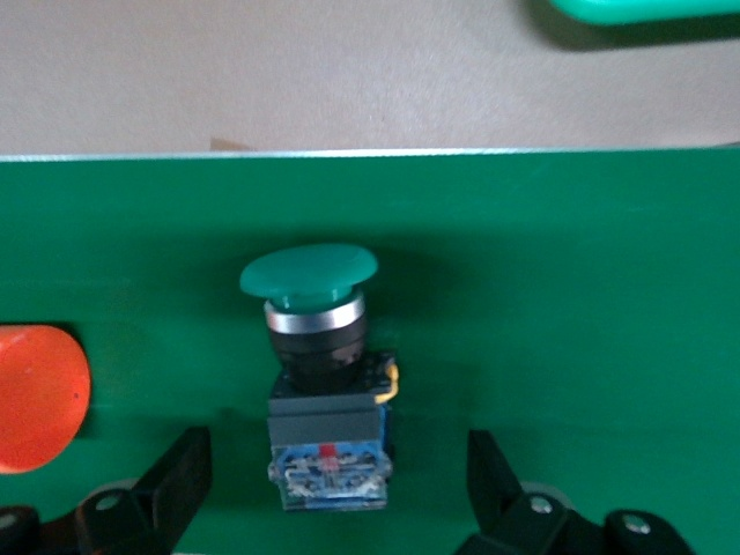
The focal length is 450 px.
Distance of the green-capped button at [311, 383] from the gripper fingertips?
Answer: about 0.044 metres
